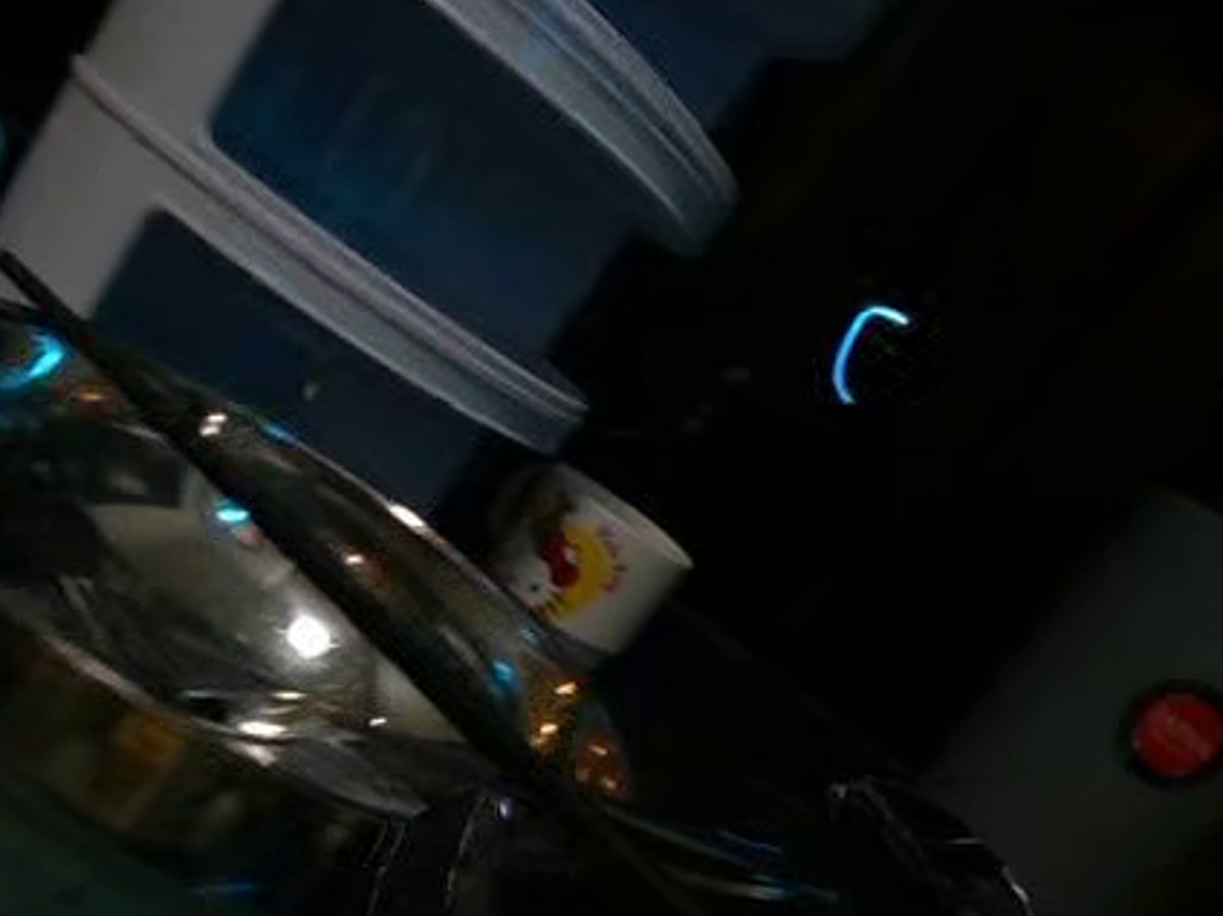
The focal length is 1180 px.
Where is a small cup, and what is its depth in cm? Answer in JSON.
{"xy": [585, 562], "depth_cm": 56.1}
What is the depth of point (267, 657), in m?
0.248
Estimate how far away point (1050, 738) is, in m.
0.551
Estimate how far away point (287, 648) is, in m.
0.252
